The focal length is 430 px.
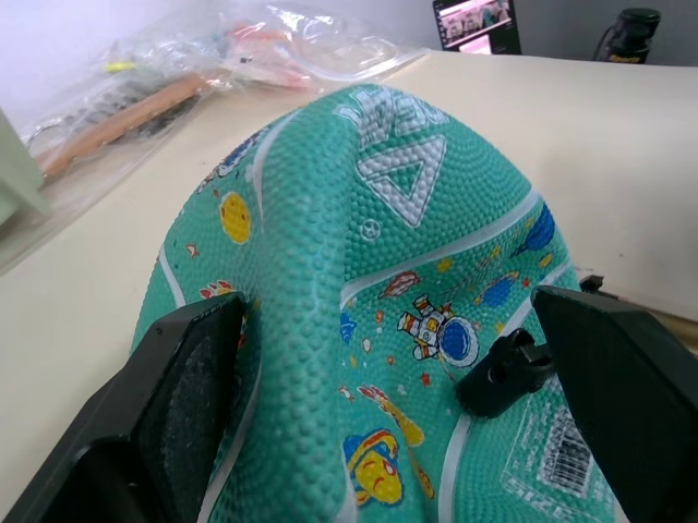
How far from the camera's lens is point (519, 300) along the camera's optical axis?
0.158m

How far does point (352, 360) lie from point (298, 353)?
0.037m

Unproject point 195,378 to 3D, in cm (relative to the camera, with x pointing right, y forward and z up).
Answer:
(-2.5, 7.1, -2.0)

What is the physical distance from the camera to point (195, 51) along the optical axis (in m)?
0.545

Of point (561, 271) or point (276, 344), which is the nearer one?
point (276, 344)

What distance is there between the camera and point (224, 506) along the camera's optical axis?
0.074 metres

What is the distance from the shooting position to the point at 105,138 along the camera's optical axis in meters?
0.435

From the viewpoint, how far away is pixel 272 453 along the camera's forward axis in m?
0.071

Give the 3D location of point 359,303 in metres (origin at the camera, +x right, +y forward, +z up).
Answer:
(0.003, 0.110, -0.011)

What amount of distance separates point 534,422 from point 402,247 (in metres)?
0.081

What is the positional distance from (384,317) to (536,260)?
2.84 inches

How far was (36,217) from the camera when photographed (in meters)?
0.354

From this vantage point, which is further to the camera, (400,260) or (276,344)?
(400,260)

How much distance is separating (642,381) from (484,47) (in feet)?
3.208

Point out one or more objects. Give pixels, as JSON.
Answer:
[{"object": "needle", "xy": [505, 374]}]

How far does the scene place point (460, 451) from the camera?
12.8 centimetres

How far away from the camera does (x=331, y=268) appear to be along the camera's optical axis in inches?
3.28

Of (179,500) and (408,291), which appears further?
(408,291)
